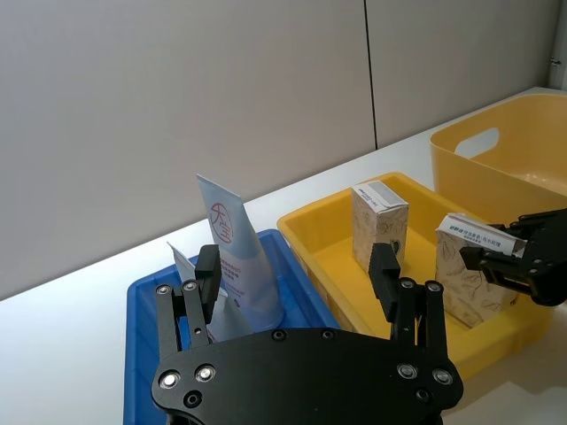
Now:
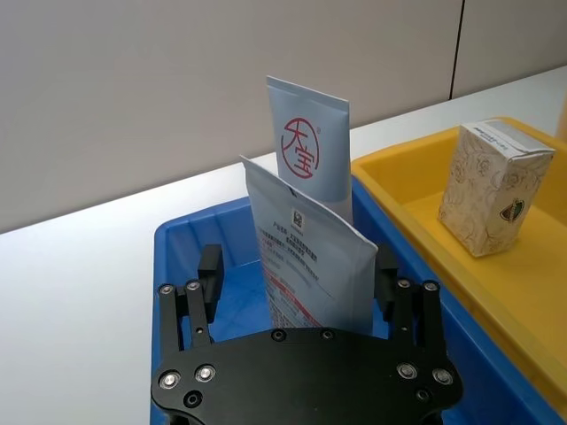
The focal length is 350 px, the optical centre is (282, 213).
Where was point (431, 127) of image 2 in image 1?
[358, 175]
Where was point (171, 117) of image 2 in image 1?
[138, 191]
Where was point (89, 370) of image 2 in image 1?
[79, 405]
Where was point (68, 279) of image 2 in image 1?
[58, 335]
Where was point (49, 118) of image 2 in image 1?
[37, 204]
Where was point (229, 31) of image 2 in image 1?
[179, 122]
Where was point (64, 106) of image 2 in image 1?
[49, 194]
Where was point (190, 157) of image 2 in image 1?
[156, 221]
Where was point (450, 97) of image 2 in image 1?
[376, 148]
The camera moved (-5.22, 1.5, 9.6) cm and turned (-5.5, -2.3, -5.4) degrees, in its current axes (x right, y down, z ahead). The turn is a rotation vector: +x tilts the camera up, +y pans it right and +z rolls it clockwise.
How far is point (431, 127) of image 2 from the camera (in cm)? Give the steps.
Same point in image 1: (358, 175)
Lens distortion: small
With the camera's turn undone = (358, 175) rotated by (5.5, 2.3, 5.4) degrees = (379, 148)
Parallax in x = 379 - 431 = -52 px
Pixels from centre = 379 - 282 = 97 px
Depth = (focal length × move right - pixels from centre × move ahead) / parallax = (350 × (-5.22) - 97 × 9.6) / (-52) = (-1827 - 931.2) / (-52) = -2758.2 / (-52) = 53.0 cm
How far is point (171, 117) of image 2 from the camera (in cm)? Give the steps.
Same point in image 1: (138, 191)
Lens distortion: small
With the camera's turn undone = (138, 191) rotated by (5.5, 2.3, 5.4) degrees = (157, 145)
Parallax in y = 145 - 117 = 28 px
Pixels from centre = 145 - 213 = -68 px
Depth = (focal length × move down - pixels from centre × move ahead) / parallax = (350 × 1.5 - (-68) × 9.6) / 28 = (525 - (-652.8)) / 28 = 1177.8 / 28 = 42.1 cm
